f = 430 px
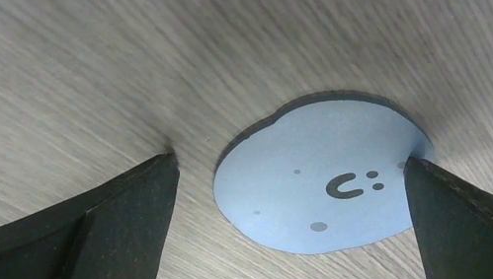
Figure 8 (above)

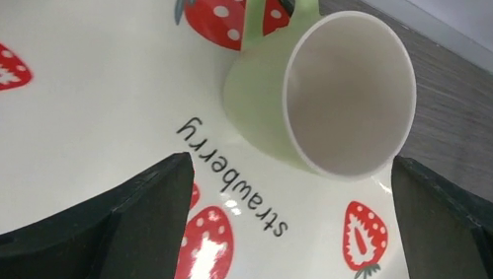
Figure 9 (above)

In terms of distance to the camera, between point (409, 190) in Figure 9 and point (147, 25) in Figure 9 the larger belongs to point (147, 25) in Figure 9.
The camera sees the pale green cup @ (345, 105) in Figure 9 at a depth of 0.238 m.
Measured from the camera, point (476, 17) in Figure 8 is 0.105 m away.
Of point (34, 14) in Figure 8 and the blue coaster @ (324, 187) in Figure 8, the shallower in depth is point (34, 14) in Figure 8.
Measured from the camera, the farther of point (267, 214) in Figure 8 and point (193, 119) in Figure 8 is point (267, 214) in Figure 8.
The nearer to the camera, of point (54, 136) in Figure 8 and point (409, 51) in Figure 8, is point (409, 51) in Figure 8.
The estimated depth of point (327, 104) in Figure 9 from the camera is 0.249 m.
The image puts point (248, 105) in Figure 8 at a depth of 0.135 m.
